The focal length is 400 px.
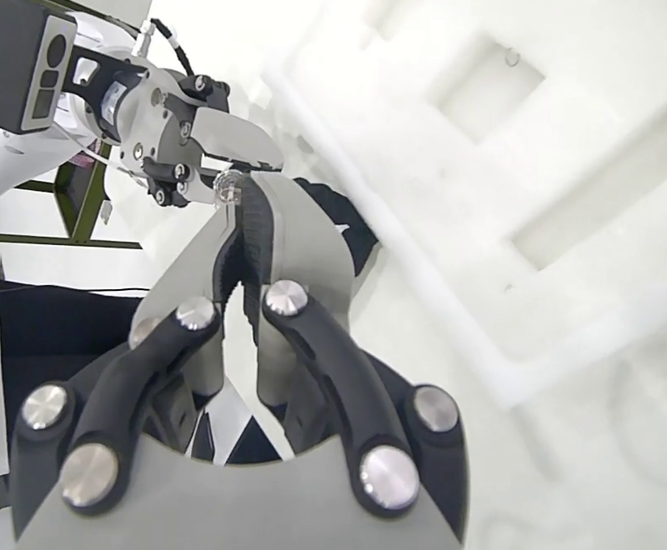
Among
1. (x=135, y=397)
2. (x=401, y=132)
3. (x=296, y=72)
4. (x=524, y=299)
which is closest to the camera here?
(x=135, y=397)

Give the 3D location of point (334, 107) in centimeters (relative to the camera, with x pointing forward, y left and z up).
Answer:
(28.8, -0.1, 12.6)

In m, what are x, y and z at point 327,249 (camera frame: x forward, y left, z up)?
(0.102, 0.002, 0.006)

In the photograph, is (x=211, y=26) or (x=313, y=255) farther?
(x=211, y=26)

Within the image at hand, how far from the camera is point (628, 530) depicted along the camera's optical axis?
0.789 feet

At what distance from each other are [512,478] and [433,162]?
0.640 feet

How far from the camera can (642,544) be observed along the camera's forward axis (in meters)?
0.236

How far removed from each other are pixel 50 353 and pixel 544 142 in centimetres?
77.7

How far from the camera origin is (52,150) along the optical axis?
0.319m

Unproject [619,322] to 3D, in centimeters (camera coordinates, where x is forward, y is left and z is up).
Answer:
(19.9, -12.5, -2.0)

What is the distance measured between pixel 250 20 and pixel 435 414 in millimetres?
432

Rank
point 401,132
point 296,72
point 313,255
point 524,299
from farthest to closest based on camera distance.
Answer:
point 296,72 > point 401,132 > point 524,299 > point 313,255

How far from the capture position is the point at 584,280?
0.210 metres

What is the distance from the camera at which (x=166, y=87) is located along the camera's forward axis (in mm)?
219

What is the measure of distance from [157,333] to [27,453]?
0.028m

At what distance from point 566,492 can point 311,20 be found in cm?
35.6

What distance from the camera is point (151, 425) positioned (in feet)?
0.240

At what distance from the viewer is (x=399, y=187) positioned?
10.42 inches

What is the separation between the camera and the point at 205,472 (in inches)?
2.49

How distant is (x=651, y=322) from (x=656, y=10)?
140 millimetres

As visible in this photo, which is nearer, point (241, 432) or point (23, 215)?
point (241, 432)

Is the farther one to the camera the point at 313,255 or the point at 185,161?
the point at 185,161

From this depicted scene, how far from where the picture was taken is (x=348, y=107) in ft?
0.926
